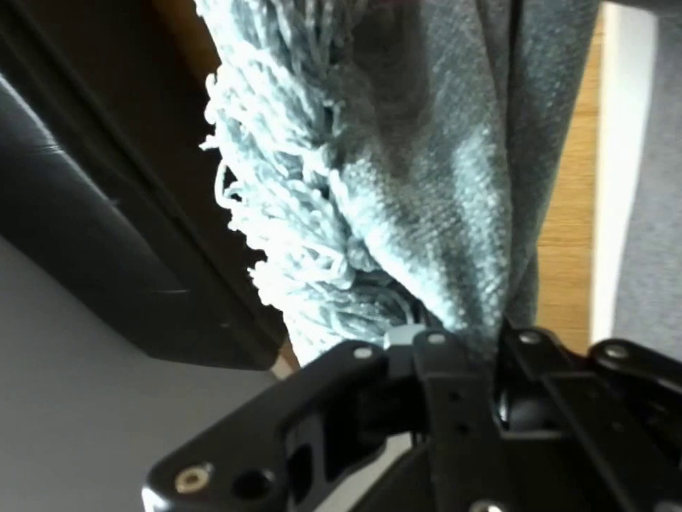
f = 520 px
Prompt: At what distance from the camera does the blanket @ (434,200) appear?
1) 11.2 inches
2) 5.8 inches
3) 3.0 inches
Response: 2

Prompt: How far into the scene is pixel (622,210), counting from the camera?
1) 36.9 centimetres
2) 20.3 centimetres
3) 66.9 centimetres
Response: 3

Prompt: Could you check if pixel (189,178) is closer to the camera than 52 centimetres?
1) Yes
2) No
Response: 2

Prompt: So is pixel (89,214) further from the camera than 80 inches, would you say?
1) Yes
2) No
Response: 2

